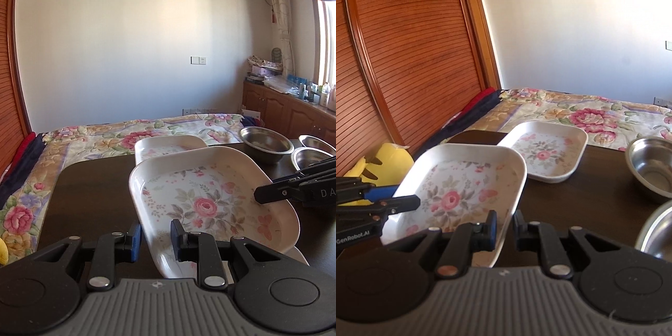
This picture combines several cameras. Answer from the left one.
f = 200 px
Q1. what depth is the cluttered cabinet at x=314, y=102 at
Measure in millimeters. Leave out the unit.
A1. 1301

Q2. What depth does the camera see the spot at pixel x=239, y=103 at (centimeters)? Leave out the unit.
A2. 216.8

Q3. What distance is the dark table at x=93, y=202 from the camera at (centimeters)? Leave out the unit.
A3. 28.3

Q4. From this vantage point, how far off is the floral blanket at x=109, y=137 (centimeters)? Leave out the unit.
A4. 114.0

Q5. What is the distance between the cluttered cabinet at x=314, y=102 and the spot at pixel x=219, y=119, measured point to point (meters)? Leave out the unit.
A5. 0.958

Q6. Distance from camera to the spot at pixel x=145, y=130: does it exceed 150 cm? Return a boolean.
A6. false

